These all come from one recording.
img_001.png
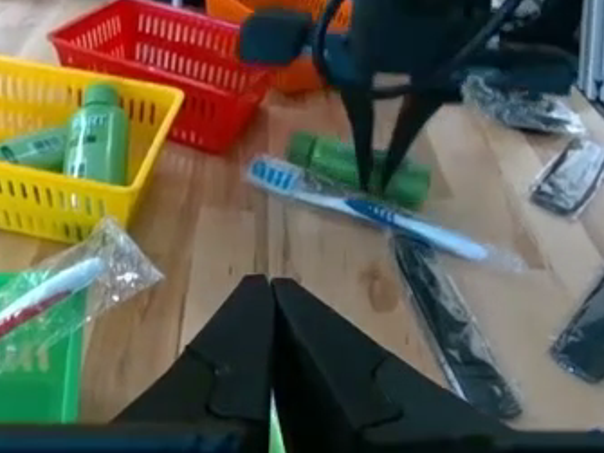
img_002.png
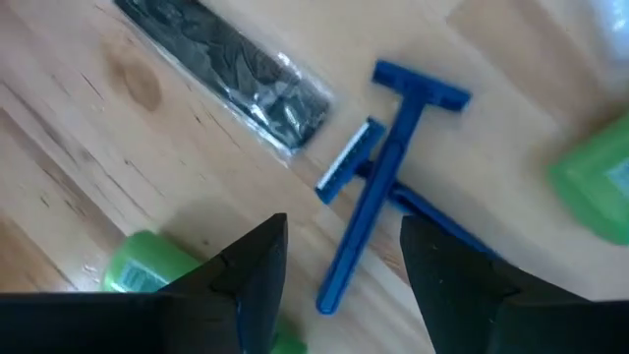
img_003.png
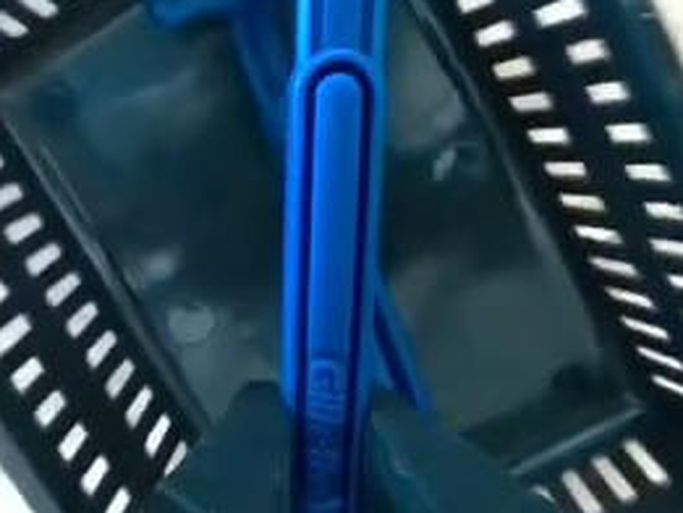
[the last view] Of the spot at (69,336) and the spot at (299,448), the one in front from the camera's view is the spot at (299,448).
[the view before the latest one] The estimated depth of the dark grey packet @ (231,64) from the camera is 14.2 cm.
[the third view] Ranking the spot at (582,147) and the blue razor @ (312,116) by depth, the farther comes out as the spot at (582,147).
